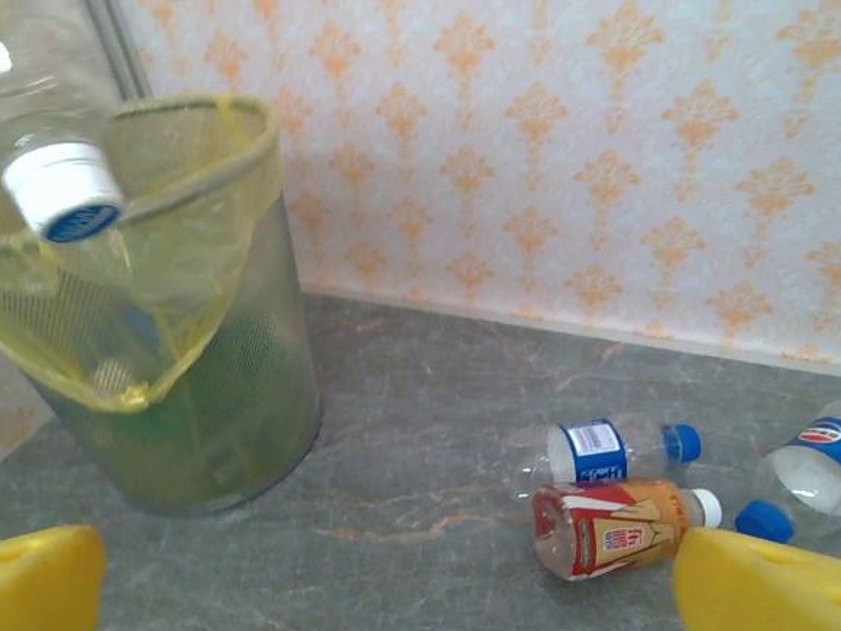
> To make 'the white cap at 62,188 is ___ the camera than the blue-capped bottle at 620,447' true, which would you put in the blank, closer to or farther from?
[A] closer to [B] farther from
[A]
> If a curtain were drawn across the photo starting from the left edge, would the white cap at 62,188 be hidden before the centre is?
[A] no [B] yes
[B]
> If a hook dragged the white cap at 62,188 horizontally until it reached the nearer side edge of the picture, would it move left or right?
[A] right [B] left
[B]
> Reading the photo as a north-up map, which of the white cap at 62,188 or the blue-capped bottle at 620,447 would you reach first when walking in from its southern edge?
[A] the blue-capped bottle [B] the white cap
[A]
